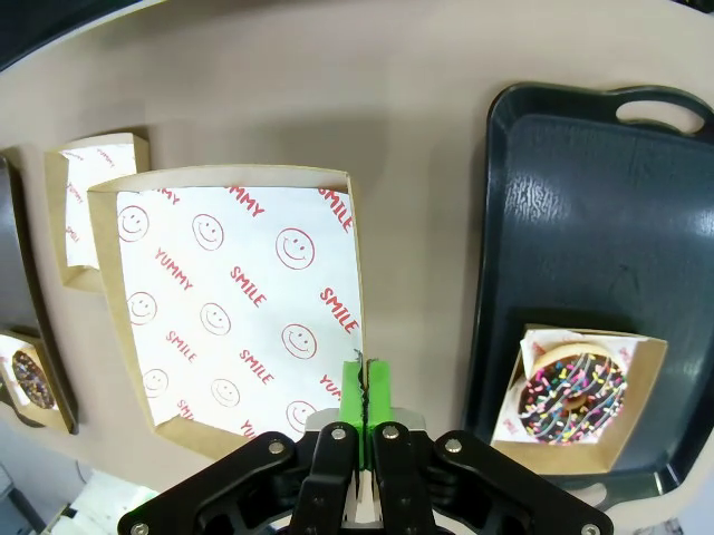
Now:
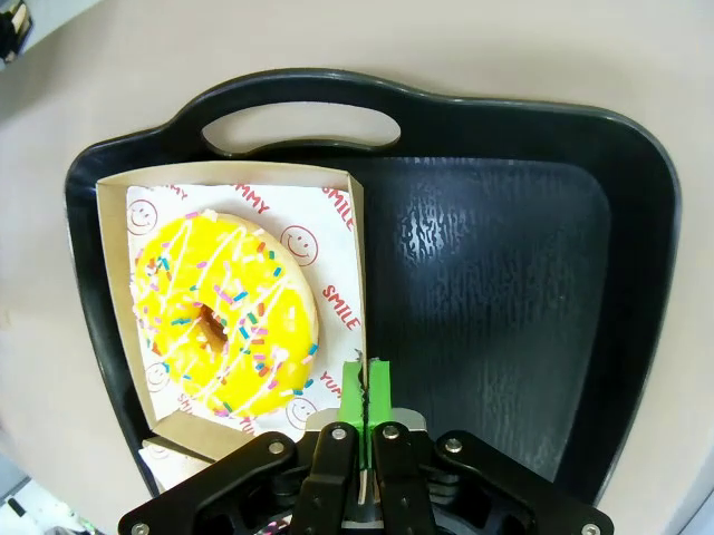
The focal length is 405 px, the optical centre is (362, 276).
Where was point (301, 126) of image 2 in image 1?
[655, 114]
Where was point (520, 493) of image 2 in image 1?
on the gripper
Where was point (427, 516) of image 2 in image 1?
on the gripper
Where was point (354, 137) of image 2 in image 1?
[676, 126]
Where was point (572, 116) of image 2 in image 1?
out of view
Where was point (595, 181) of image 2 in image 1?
out of view
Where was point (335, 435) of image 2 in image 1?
on the gripper
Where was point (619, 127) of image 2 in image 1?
out of view
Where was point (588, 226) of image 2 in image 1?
out of view
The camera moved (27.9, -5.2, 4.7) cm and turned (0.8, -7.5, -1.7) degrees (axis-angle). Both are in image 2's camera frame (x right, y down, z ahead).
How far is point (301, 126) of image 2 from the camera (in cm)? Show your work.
Match in image 1: (655, 114)
Lens distortion: too large to triangulate
Depth by eye ≈ 15.6 cm
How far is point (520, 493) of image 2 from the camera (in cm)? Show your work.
Match in image 1: it moves with the camera, so can't triangulate
Depth by eye ≈ 7.5 cm
